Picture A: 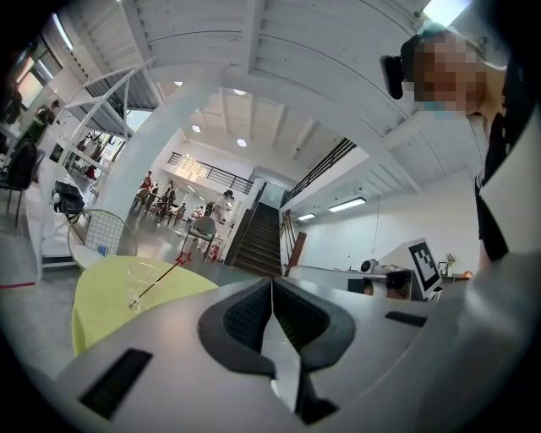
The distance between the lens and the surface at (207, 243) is 2.67 m.
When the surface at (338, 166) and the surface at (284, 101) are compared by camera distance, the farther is the surface at (338, 166).
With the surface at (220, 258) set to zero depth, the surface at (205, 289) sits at -1.98 m.
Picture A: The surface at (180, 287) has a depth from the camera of 0.45 m.
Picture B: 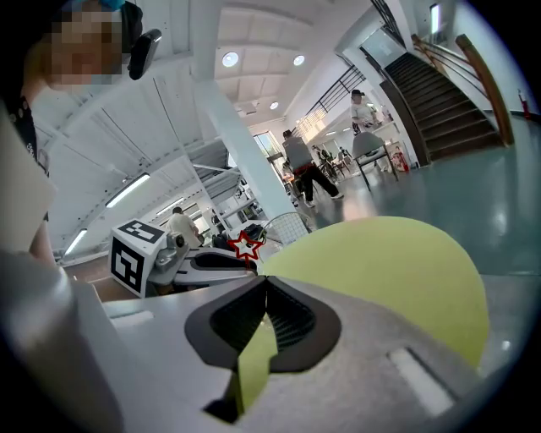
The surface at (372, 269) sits 0.22 m from the camera.
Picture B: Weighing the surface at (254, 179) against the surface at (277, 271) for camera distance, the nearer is the surface at (277, 271).
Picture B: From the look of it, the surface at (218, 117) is 1.09 m from the camera.
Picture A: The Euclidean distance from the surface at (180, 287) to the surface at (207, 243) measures 2.47 m.
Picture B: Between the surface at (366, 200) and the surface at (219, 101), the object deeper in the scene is the surface at (366, 200).
